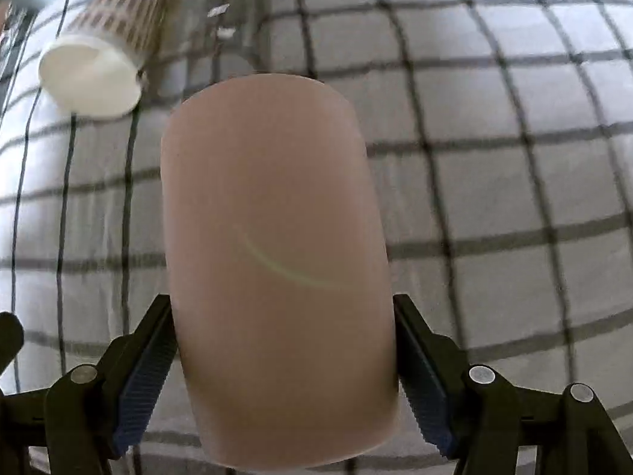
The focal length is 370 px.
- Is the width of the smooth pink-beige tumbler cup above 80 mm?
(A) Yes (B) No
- (B) No
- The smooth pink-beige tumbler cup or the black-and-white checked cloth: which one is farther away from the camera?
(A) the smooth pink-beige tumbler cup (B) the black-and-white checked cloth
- (B) the black-and-white checked cloth
